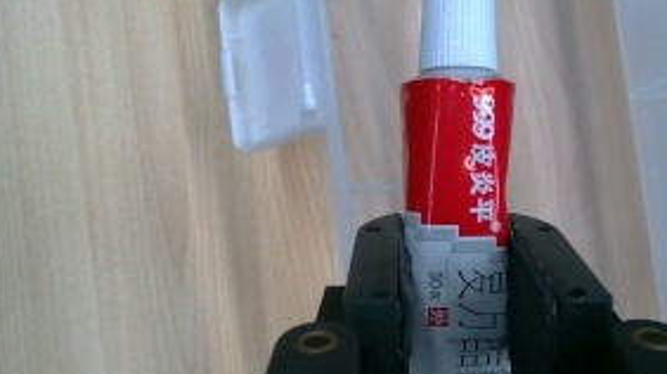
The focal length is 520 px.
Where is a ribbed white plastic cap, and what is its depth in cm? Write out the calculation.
Pixel: (457, 46)
Endpoints: (422, 23), (495, 23)
Apparent span = 495 - 422 = 73 px
Real span ≈ 1.4 cm
Depth = focal length × real span / apparent span = 520 × 1.4 / 73 = 10.0 cm
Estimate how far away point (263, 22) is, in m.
0.209
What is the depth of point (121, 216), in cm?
25.1
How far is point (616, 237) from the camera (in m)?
0.315
